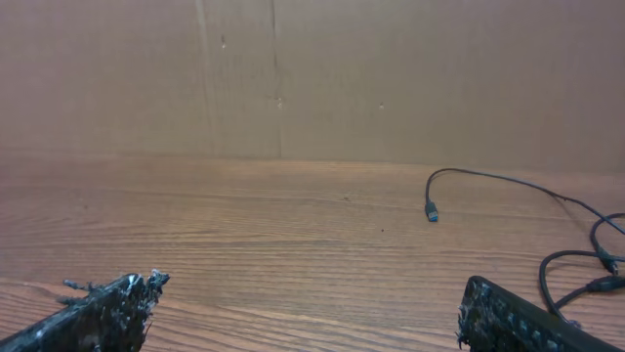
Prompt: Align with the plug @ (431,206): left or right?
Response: right

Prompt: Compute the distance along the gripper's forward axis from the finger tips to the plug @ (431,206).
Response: 33.5 centimetres

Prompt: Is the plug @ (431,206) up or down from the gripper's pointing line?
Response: down

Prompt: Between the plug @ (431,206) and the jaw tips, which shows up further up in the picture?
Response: the plug @ (431,206)

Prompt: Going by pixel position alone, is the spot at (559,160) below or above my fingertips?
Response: above

